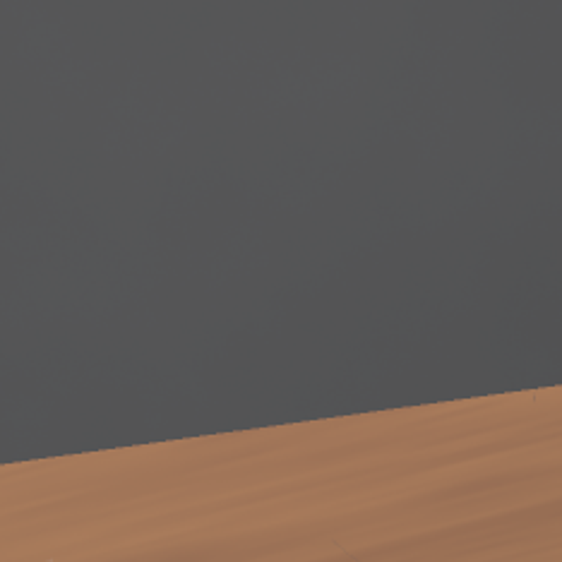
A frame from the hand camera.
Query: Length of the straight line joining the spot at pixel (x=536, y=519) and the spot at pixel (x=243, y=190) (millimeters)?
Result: 99
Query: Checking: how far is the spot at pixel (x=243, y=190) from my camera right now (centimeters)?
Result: 17.7
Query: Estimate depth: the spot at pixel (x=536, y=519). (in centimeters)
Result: 21.0
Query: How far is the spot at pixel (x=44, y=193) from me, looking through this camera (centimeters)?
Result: 17.1
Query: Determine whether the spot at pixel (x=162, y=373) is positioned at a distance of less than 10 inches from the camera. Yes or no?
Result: yes
